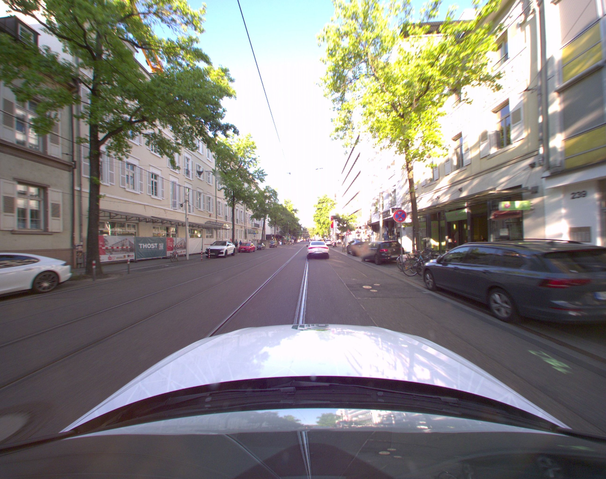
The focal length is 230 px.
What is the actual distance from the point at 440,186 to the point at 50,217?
76.1 ft

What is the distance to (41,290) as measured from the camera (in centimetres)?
750

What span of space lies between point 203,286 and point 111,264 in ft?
42.1

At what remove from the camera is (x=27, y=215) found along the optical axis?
1331cm

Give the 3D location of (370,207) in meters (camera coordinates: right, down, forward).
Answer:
(9.07, -4.37, 32.25)

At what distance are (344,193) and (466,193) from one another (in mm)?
45073

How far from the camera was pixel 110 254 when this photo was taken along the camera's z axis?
50.8 ft

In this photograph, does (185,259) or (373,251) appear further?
(185,259)

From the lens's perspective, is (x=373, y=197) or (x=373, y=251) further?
(x=373, y=197)

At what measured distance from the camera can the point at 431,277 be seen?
6817 millimetres

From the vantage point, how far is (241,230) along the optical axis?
46.4 metres

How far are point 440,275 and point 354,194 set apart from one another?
38775mm

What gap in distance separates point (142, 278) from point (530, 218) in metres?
16.7

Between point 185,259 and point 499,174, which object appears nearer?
point 499,174

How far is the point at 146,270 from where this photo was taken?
13.4 metres

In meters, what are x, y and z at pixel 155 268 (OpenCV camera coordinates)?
(-9.49, 1.88, 14.19)

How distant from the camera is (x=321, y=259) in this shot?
1756 cm

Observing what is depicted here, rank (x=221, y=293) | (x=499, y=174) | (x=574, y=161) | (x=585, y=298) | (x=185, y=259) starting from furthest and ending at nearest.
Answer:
(x=185, y=259) → (x=499, y=174) → (x=574, y=161) → (x=221, y=293) → (x=585, y=298)

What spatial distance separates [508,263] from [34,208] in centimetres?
2041

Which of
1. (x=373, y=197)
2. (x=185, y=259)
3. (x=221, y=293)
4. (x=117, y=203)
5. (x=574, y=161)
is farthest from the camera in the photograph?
(x=373, y=197)

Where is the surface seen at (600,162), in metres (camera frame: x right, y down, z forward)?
(8.49, -2.16, 6.55)

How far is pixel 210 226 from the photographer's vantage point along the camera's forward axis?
28.9 m

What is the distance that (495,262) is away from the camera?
455 cm
